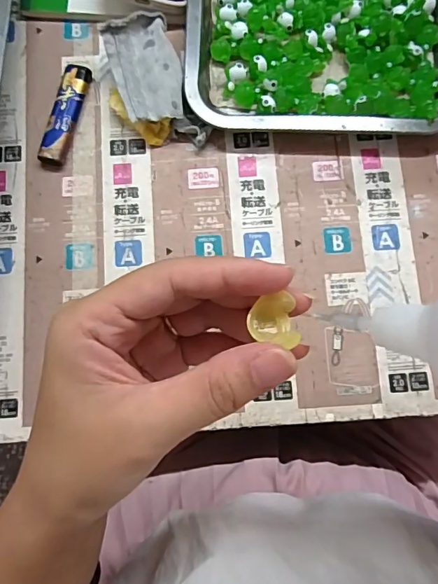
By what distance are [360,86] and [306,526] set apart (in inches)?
11.94

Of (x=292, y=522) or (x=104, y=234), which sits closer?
(x=292, y=522)

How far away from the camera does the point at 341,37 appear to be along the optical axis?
0.342 metres

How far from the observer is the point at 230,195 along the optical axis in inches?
13.01

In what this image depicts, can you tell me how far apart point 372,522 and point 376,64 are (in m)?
0.322

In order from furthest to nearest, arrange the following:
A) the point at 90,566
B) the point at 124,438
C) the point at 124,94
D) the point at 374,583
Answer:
the point at 124,94 > the point at 90,566 > the point at 374,583 > the point at 124,438

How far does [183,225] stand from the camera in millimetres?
326

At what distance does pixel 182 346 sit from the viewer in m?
0.192

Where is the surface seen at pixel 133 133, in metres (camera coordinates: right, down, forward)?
(-0.067, -0.123, 0.339)

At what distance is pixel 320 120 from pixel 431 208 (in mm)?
108

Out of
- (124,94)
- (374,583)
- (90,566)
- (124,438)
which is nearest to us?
(124,438)

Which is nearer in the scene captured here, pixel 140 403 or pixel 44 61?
pixel 140 403

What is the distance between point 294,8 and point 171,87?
0.126 metres

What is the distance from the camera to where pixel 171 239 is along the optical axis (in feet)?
1.061

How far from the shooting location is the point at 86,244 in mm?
323

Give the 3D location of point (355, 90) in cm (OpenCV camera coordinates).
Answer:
(10.3, -15.3, 33.1)

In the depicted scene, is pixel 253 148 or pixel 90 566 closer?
pixel 90 566

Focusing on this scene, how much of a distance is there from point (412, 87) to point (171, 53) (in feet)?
0.614

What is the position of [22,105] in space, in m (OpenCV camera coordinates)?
(-0.155, -0.147, 0.345)

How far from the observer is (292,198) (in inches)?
13.04

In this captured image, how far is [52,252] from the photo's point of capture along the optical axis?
32.2 centimetres

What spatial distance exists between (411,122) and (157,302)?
26.7 cm

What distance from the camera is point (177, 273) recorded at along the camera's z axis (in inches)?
6.03
